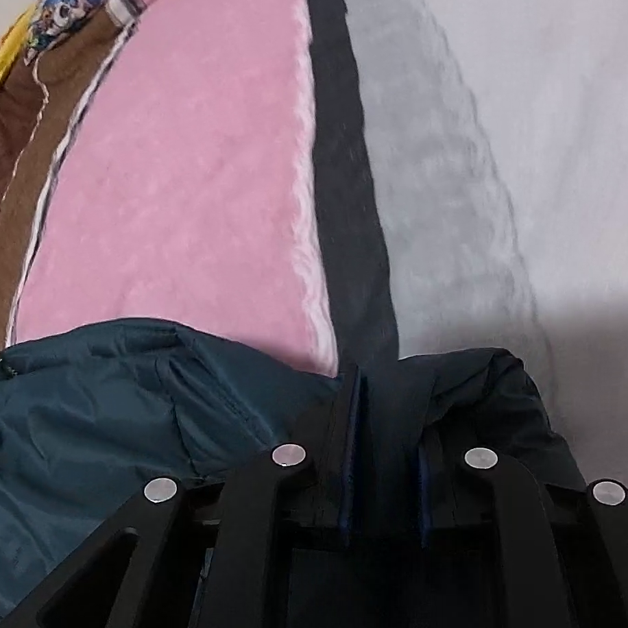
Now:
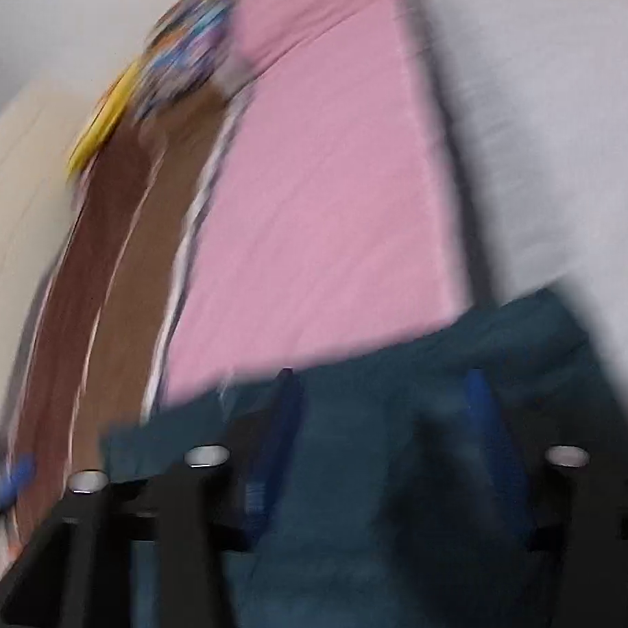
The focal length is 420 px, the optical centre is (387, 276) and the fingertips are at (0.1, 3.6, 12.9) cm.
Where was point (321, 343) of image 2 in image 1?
[150, 296]
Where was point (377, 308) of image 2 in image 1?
[212, 248]
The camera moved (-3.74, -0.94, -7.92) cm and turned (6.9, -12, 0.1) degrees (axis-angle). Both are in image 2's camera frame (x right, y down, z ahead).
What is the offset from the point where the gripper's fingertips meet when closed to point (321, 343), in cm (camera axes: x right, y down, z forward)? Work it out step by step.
Match in image 1: (150, 296)
Lens distortion: too large to triangulate
Depth by eye ~ 30.1 cm
Right of the camera = (x - centre x) * depth / focal length = (321 - 387) * 30.1 / 420 = -4.7 cm
Down from the camera = (y - centre y) * depth / focal length = (343 - 276) * 30.1 / 420 = 4.8 cm
Offset = (right, down, depth) - fingertips = (-4.7, 4.8, 30.1) - (0.1, 3.6, 12.9) = (-4.8, 1.2, 17.2) cm
Is that point where the fingertips would close? no
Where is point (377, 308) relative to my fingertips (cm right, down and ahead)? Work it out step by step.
Match in image 1: (212, 248)
Lens distortion: too large to triangulate
Depth by eye ~ 28.8 cm
Right of the camera = (x - centre x) * depth / focal length = (377 - 387) * 28.8 / 420 = -0.7 cm
Down from the camera = (y - centre y) * depth / focal length = (308 - 276) * 28.8 / 420 = 2.2 cm
Offset = (right, down, depth) - fingertips = (-0.7, 2.2, 28.8) - (0.1, 3.6, 12.9) = (-0.8, -1.4, 15.9) cm
Is that point where the fingertips would close? no
